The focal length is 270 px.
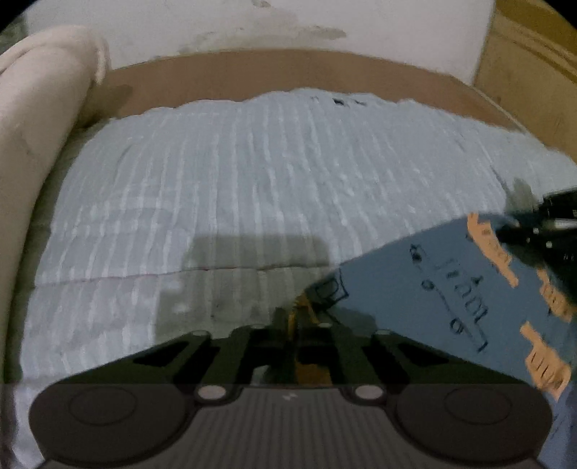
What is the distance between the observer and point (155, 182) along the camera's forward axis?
238 mm

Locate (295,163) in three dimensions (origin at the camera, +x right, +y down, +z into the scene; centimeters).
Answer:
(0.4, -8.9, 26.2)

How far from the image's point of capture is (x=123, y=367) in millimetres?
65

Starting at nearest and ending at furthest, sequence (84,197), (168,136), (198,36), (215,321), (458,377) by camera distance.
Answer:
1. (458,377)
2. (215,321)
3. (84,197)
4. (168,136)
5. (198,36)

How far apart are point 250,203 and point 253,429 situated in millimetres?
196

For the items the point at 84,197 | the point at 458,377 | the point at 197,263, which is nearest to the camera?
the point at 458,377

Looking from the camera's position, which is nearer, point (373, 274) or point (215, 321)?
point (215, 321)

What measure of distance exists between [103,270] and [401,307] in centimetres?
23.0

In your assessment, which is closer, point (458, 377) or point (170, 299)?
point (458, 377)

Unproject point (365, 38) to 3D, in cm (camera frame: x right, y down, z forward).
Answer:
(31.8, -92.3, 85.6)

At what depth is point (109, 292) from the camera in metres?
0.167

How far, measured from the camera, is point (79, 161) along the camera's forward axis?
26.6 centimetres

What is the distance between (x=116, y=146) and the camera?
281mm

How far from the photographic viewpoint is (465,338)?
0.518ft

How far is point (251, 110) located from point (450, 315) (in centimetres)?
34.0

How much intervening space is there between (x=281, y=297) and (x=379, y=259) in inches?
3.24

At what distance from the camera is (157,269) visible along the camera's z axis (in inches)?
7.17

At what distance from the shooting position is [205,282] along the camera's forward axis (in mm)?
179

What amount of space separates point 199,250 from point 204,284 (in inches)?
1.16

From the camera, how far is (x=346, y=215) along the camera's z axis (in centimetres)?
22.4

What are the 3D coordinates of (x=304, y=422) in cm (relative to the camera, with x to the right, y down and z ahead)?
(0.3, 3.8, 5.0)

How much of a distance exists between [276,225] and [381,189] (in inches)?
4.48

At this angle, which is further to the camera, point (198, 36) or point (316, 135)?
point (198, 36)
